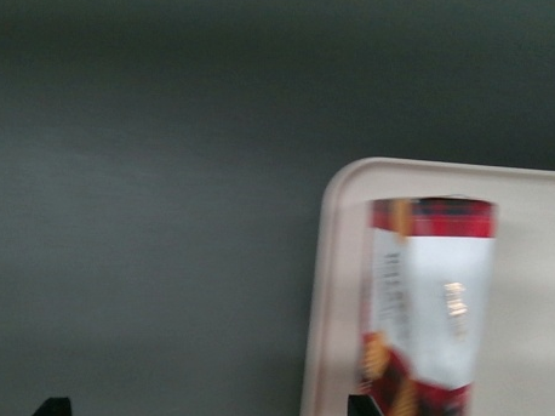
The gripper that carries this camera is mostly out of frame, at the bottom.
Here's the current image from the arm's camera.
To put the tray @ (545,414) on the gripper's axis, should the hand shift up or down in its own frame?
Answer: Down.
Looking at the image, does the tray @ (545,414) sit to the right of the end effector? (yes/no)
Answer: Yes.
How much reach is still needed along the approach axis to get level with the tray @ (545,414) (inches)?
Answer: 5.8 in.
